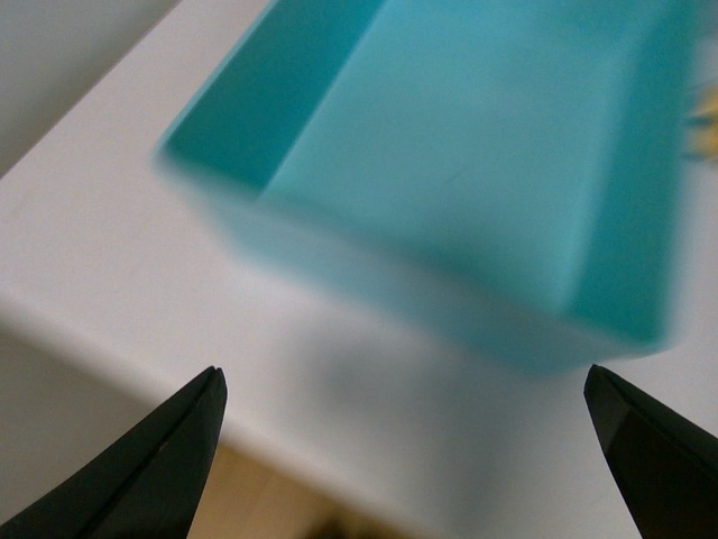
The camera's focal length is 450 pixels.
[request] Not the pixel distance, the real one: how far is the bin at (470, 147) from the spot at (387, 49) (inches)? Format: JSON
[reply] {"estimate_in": 4.6}
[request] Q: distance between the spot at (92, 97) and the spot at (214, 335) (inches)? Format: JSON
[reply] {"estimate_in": 8.9}
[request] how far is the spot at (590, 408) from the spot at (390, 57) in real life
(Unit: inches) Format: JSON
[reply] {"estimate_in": 13.5}
